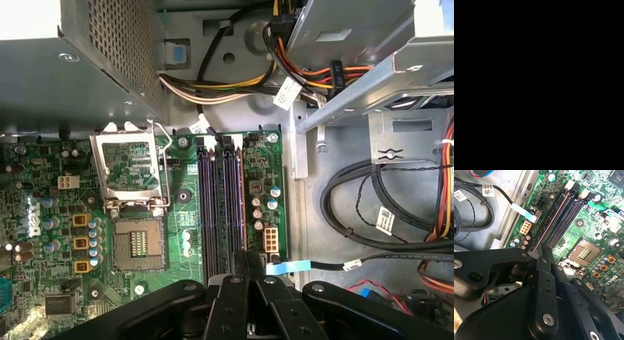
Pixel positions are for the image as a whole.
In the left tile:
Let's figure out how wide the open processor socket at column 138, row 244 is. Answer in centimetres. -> Maybe 3.9 cm.
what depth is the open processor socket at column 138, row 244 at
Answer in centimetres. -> That's 22.3 cm.
